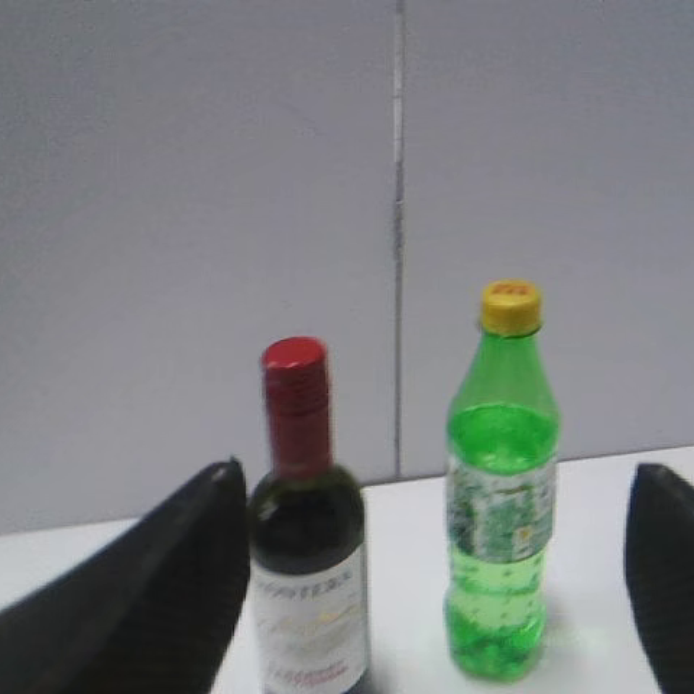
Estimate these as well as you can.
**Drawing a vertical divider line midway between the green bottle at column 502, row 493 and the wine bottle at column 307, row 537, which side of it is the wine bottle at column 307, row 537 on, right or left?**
left

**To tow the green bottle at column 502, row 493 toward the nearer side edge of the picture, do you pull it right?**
yes

